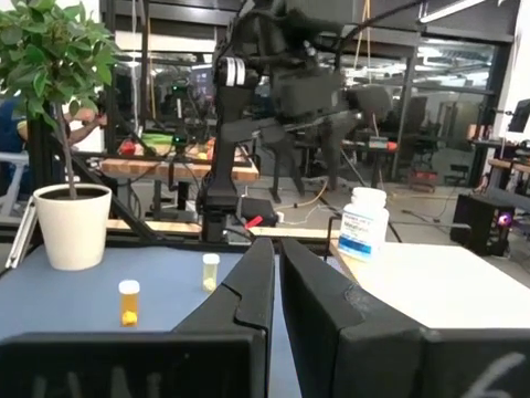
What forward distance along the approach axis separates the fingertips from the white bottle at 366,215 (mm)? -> roughly 294 mm
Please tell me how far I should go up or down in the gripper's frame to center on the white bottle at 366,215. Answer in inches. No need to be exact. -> 4 in down
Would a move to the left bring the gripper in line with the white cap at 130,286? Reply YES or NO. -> YES
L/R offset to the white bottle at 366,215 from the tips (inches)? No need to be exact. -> 5 in to the right
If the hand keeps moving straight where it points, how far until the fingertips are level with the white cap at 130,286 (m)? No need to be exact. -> roughly 0.33 m
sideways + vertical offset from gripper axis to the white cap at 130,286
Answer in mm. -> 179 mm to the left, 240 mm down
